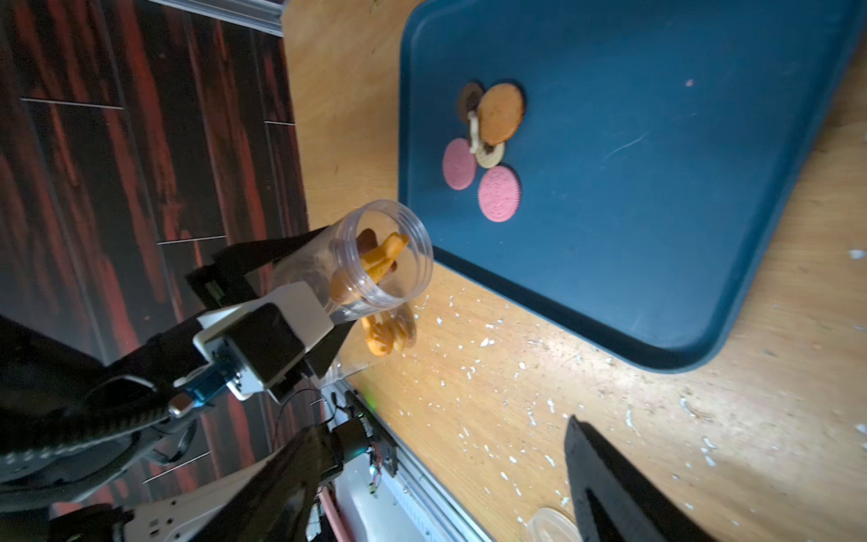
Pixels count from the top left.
Q1. Is the gripper's horizontal pixel coordinate larger or smaller than the orange cookie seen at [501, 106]'s, when x is measured from the right edge of the camera image?
A1. larger

Q2. If the gripper visits the orange cookie and then comes home, is the homeward part of the trip rightward as seen from the wrist camera?
A2. no

